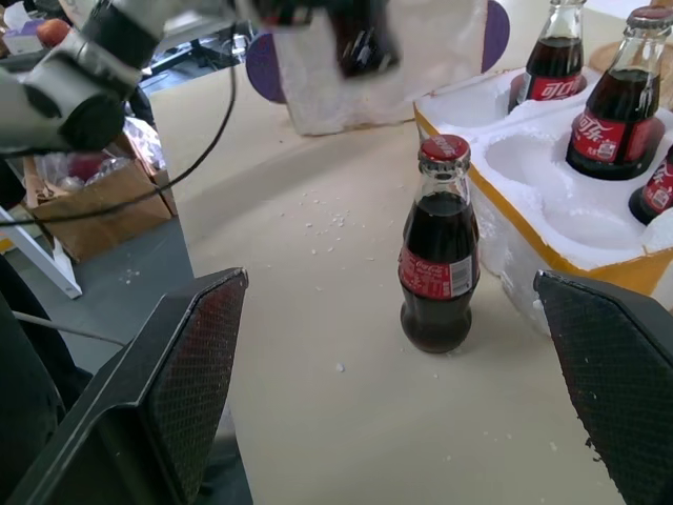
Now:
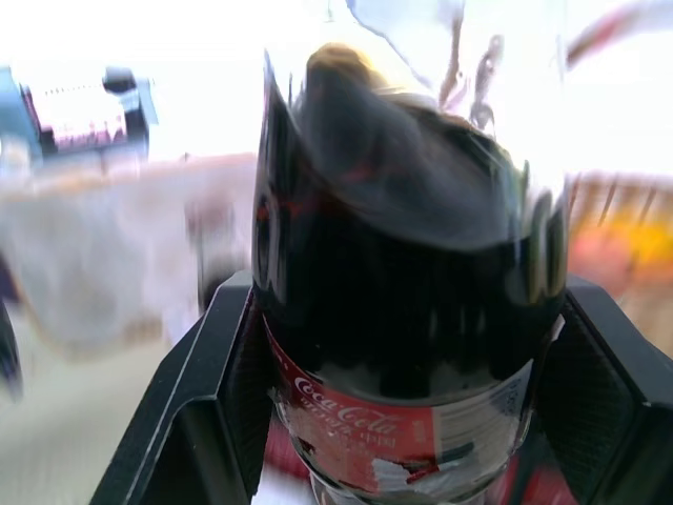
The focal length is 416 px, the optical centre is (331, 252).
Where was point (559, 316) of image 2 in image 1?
on the gripper
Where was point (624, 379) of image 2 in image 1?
on the gripper
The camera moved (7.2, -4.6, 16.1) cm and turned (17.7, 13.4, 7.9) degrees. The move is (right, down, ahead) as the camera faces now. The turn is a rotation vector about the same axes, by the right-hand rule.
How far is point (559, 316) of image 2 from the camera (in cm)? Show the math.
Match in image 1: it moves with the camera, so can't triangulate
Estimated depth: about 6.8 cm
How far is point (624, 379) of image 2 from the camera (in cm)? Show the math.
Match in image 1: it moves with the camera, so can't triangulate
Estimated depth: about 5.8 cm
